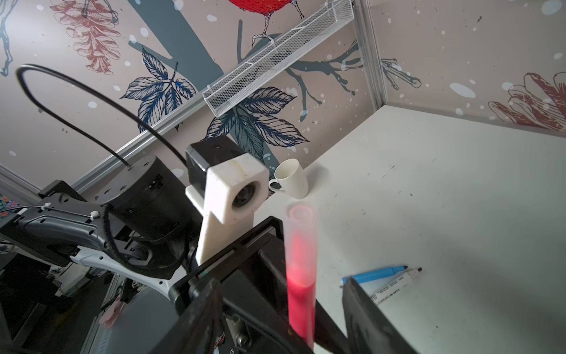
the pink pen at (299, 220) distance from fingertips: 37 millimetres
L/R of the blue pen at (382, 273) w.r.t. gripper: Right
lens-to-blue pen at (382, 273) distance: 367 millimetres
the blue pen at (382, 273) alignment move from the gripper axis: 184 millimetres right / 228 millimetres down
